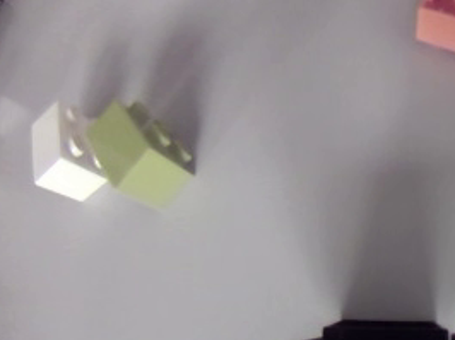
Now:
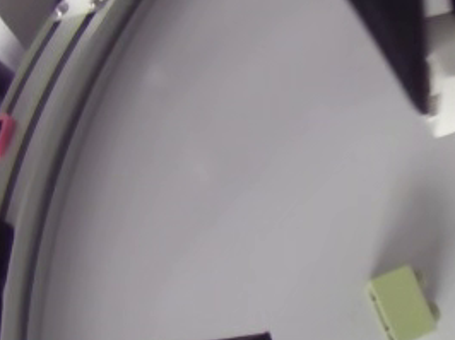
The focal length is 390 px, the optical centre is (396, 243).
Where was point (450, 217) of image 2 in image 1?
[202, 48]
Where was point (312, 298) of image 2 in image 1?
[89, 201]
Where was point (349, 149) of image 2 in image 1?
[106, 51]
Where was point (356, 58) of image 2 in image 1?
out of view
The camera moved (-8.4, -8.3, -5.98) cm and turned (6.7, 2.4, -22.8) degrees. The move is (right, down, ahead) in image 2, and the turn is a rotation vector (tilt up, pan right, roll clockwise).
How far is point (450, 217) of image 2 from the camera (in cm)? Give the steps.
Match in image 1: (202, 48)
Lens distortion: too large to triangulate
Depth ≈ 20.8 cm
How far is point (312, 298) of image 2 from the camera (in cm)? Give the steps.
Match in image 1: (89, 201)
Lens distortion: too large to triangulate
Depth ≈ 19.0 cm
